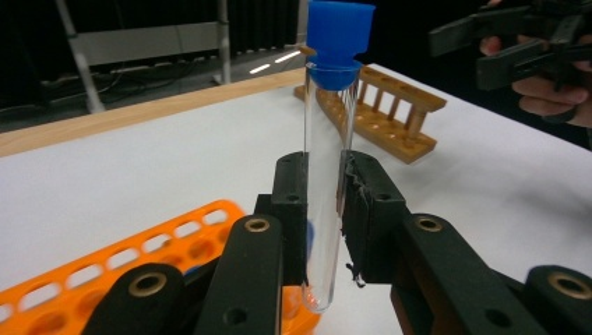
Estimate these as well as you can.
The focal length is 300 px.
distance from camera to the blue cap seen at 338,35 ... 6.2 cm.
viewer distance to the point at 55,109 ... 158.9 cm.
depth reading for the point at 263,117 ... 46.5 cm.
